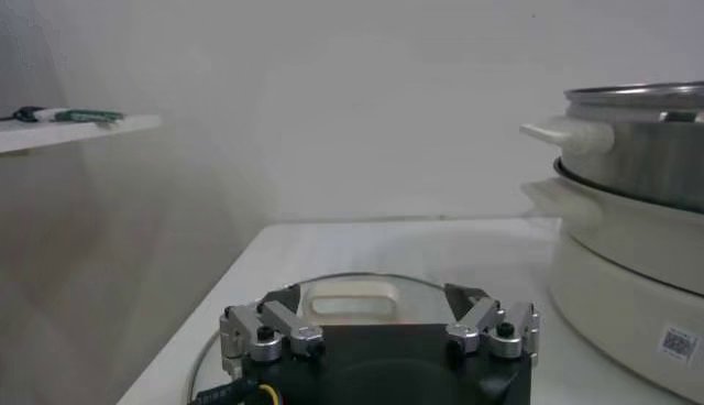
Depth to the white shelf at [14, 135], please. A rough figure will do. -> It's about 329 millimetres away.
